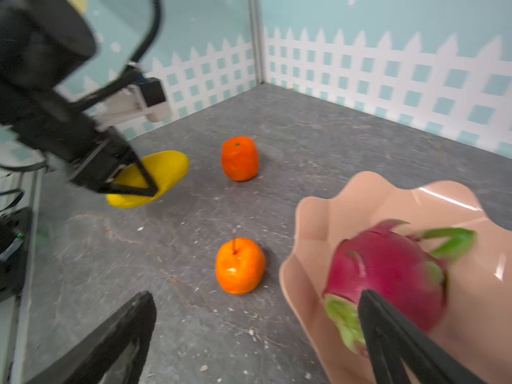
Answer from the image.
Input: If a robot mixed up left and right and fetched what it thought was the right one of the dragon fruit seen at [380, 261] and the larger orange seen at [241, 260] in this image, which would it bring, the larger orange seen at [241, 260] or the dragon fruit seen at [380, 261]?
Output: The larger orange.
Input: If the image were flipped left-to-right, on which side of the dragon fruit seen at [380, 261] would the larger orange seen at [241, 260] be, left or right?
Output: Right.
